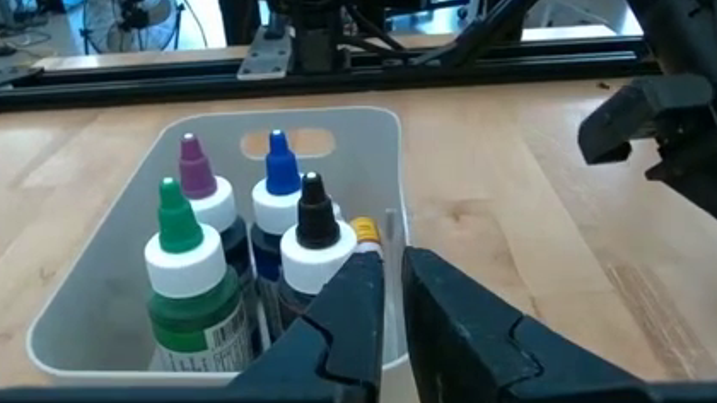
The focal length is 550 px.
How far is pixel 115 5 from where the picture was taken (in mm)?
2934

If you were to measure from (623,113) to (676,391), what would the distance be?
229 mm

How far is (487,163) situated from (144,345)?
276 millimetres

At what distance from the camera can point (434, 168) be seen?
0.425 meters

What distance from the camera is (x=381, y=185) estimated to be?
33.4 cm

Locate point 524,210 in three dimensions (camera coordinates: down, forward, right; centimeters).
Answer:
(0.6, 37.3, 11.0)

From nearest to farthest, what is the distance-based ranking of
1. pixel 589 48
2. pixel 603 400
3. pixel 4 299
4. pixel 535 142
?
pixel 603 400
pixel 4 299
pixel 535 142
pixel 589 48

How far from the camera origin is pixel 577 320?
0.292m

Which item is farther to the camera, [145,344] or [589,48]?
[589,48]

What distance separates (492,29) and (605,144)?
0.313 metres

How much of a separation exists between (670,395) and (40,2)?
4462 mm

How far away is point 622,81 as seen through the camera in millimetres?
546

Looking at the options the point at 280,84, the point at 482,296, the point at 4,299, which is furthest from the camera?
the point at 280,84

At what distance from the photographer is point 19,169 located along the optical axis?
452 mm

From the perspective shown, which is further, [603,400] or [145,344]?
[145,344]

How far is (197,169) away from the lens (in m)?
0.214

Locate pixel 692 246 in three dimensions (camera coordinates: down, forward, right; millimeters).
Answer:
(26, 336, 197)

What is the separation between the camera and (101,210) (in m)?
0.395

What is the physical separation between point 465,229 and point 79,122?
392 millimetres

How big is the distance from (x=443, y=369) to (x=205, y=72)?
1.818 ft

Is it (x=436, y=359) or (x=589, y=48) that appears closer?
(x=436, y=359)

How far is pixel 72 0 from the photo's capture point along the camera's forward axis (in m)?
3.614

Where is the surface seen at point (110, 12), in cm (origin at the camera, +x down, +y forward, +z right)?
(-107.5, 302.2, -141.8)
